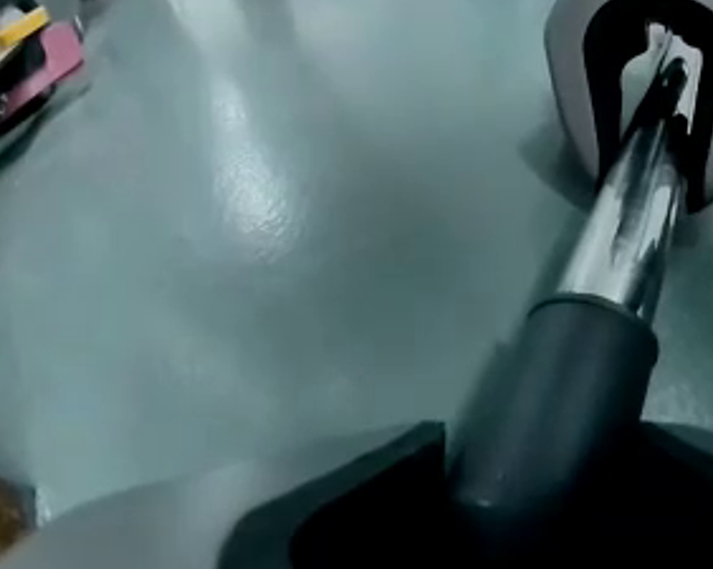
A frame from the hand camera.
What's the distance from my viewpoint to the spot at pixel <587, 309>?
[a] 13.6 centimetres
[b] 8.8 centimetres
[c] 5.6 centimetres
[b] 8.8 centimetres
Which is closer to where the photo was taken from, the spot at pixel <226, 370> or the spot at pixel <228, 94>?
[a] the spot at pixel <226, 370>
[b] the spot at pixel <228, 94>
[a] the spot at pixel <226, 370>
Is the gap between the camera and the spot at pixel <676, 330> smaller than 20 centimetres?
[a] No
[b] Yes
[b] Yes
